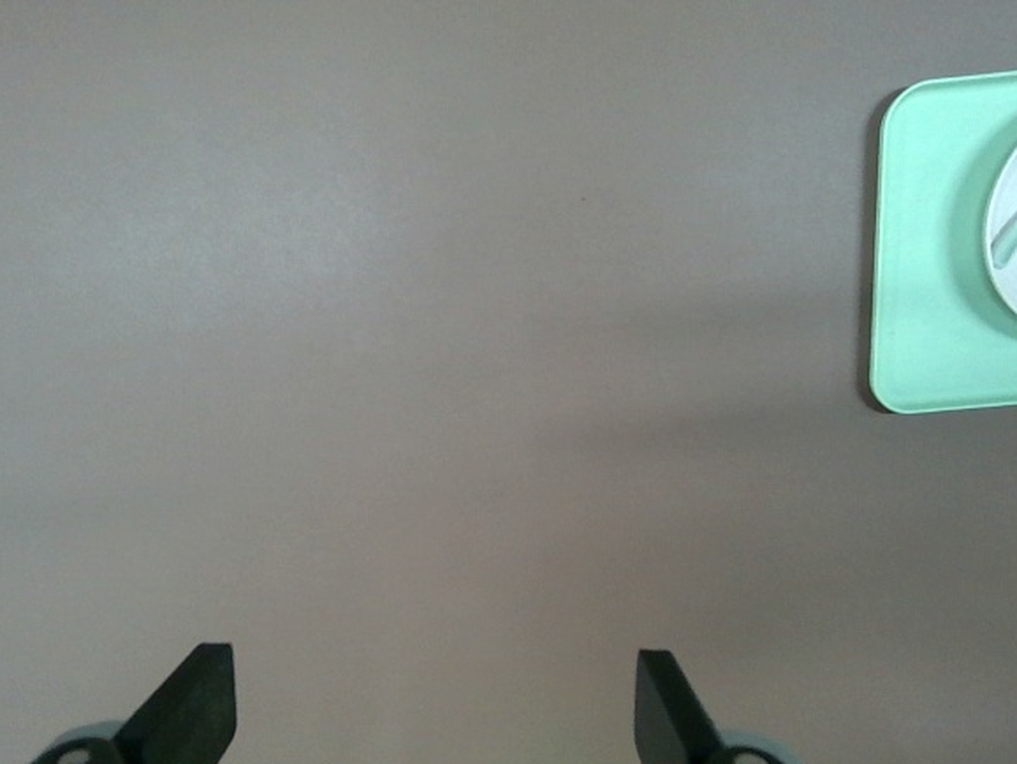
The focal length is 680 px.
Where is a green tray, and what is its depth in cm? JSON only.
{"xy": [952, 351], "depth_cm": 57.7}
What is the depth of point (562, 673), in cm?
65.3
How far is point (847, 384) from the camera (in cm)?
58.9
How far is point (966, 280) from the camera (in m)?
0.56
